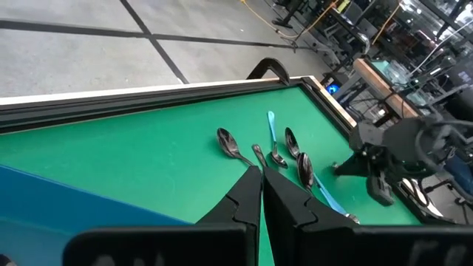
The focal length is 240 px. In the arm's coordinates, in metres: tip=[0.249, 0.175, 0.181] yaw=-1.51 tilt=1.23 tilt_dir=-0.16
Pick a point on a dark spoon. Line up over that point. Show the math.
Dark spoon: at (227, 142)
Where the gripper would land: below the image
Offset right in the image ≈ 0.068 m
Offset up in the image ≈ 0.198 m
Image right, in the arm's axes = (cos(yaw), sin(yaw)) = (cos(-1.51), sin(-1.51)) = (0.061, -0.998)
Image up, in the arm's axes = (-sin(yaw), cos(yaw)) = (0.998, 0.061)
Move = offset right × image right + offset up × image up = 0.068 × (0.061, -0.998) + 0.198 × (0.998, 0.061) = (0.202, -0.056) m
Target = tip + move = (0.249, 0.175) + (0.202, -0.056) = (0.451, 0.119) m
Distance to move = √(0.202² + (-0.056)²) = 0.210 m
Lined up to begin with (within 0.02 m)? 0.210 ≥ 0.02, so no
